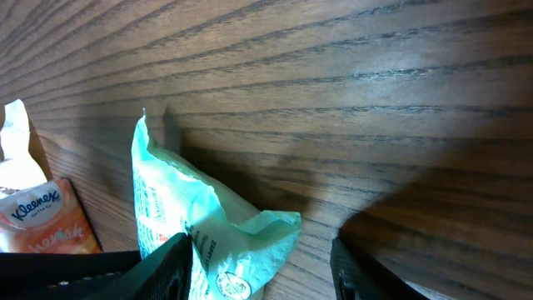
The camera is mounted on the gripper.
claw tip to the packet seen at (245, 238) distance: 1 cm
